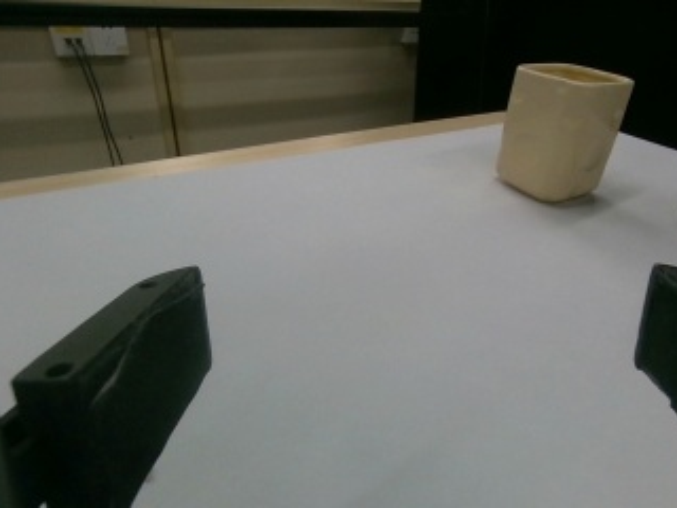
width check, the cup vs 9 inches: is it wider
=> no
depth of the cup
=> around 15 inches
